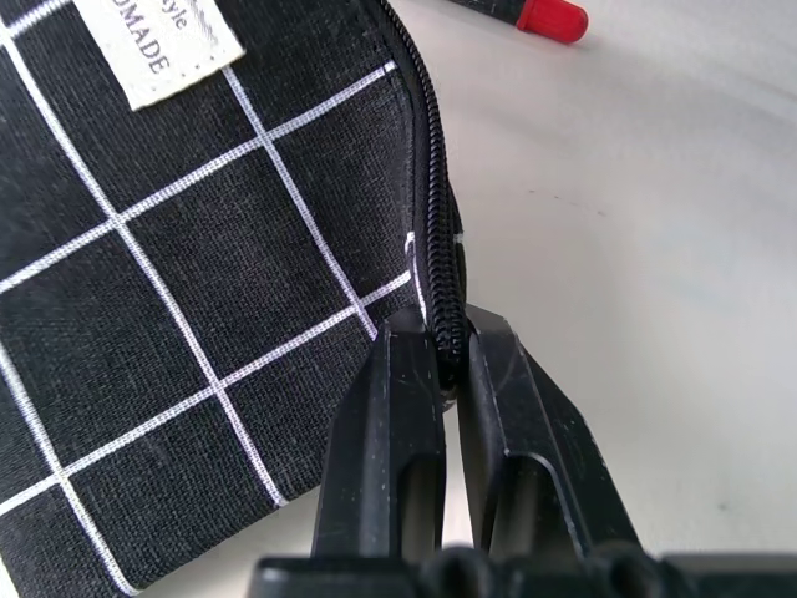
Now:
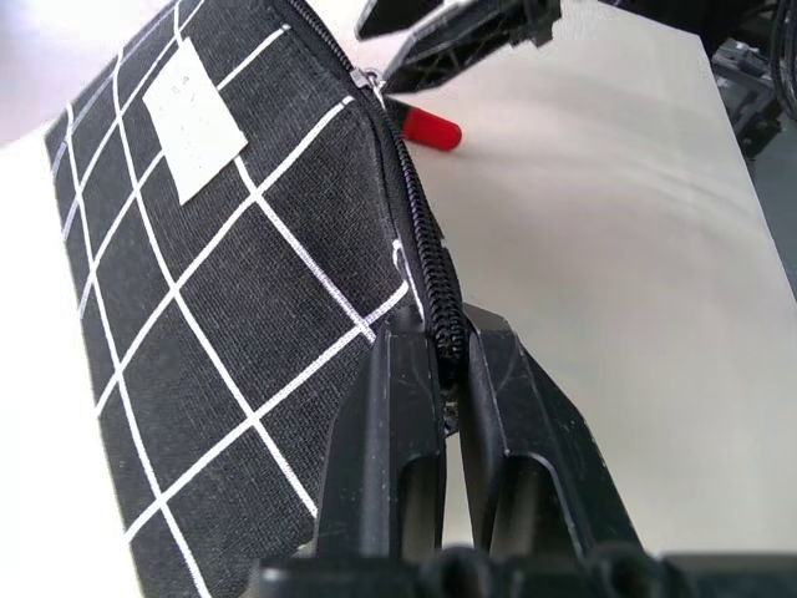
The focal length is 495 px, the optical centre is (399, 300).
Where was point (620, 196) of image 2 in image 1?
[779, 100]
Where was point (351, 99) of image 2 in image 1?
moved
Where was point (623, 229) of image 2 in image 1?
[779, 140]
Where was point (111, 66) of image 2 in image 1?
out of view
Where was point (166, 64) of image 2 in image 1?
out of view
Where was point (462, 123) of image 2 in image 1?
[587, 11]
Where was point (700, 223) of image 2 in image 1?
out of view
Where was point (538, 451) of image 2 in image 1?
on the gripper
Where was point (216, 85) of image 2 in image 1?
out of view
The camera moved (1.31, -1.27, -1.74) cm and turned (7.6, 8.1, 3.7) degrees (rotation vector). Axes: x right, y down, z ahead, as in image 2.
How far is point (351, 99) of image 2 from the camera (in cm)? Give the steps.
In image 1: it moved, so can't triangulate
Estimated depth ≈ 12.4 cm
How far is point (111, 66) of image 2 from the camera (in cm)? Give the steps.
In image 1: out of view, so can't triangulate
Estimated depth ≈ 20.9 cm
